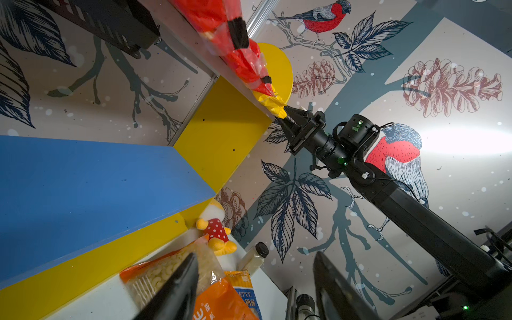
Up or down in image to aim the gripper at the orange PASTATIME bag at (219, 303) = down
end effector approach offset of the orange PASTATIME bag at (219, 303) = 5.3 inches
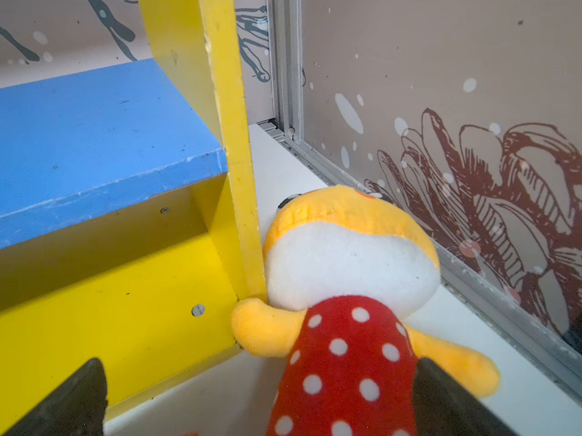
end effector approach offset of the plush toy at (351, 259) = 2.9 inches
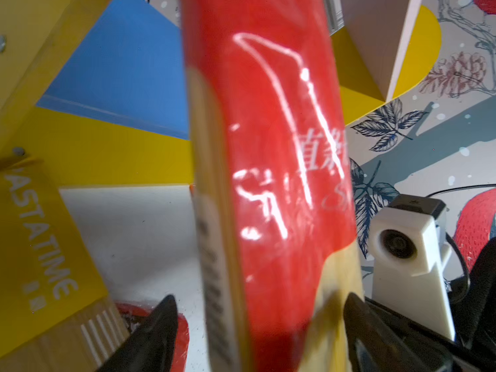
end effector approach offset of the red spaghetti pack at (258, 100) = 0.4 inches
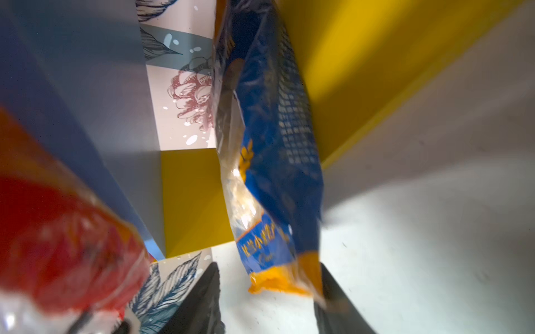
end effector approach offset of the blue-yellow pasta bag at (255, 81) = 2.4 inches
